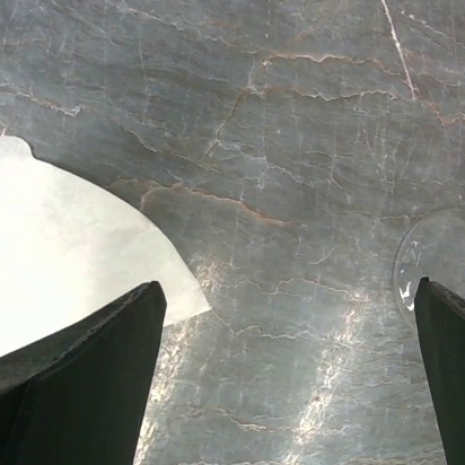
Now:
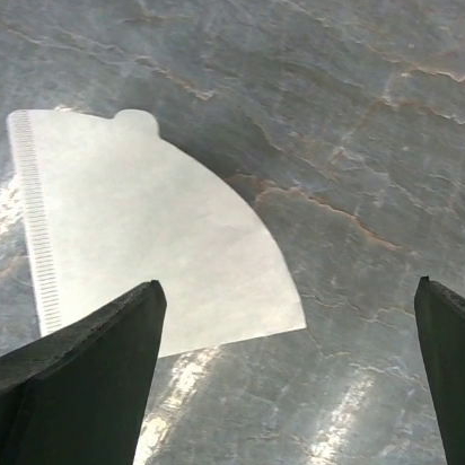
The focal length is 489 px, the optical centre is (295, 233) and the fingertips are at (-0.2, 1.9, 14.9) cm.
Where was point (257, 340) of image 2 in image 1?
[167, 329]
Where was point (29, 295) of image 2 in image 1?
out of view
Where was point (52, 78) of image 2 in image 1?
out of view
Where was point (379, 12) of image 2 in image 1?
[230, 9]
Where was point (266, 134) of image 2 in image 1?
[140, 139]
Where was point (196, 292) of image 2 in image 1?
[100, 294]
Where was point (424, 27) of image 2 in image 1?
[277, 16]
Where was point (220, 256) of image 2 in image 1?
[116, 258]
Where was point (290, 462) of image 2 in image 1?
[221, 432]
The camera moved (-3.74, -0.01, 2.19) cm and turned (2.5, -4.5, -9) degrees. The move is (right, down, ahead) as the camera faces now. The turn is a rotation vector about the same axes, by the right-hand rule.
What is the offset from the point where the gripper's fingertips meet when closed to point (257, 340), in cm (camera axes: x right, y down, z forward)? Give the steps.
In image 1: (167, 329)
Lens distortion: small
With the camera's turn undone = (167, 329) rotated by (-2.5, 4.5, 9) degrees = (191, 331)
Shift in x = 191 - 257 = -66 px
Pixels from centre = 191 - 295 = -104 px
Depth = (focal length * move right - pixels from centre * move ahead) / shift = (489 * (-3.74) - (-104) * 2.19) / (-66) = (-1828.86 - (-227.76)) / (-66) = -1601.1 / (-66) = 24.3 cm
Right of the camera = (x - centre x) * depth / focal length = (257 - 295) * 24.3 / 489 = -1.9 cm
Down from the camera = (y - centre y) * depth / focal length = (340 - 233) * 24.3 / 489 = 5.3 cm
Offset = (right, down, depth) - fingertips = (-1.9, 5.3, 24.3) - (-0.2, 1.9, 14.9) = (-1.7, 3.4, 9.4) cm
Between the fingers? no
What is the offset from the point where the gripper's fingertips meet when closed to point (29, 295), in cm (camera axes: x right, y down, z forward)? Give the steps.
In image 1: out of view, so can't triangulate
Depth: about 20.5 cm
Right of the camera = (x - centre x) * depth / focal length = (29 - 295) * 20.5 / 489 = -11.2 cm
Down from the camera = (y - centre y) * depth / focal length = (295 - 233) * 20.5 / 489 = 2.6 cm
Offset = (right, down, depth) - fingertips = (-11.2, 2.6, 20.5) - (-0.2, 1.9, 14.9) = (-11.0, 0.7, 5.6) cm
Between the fingers? no
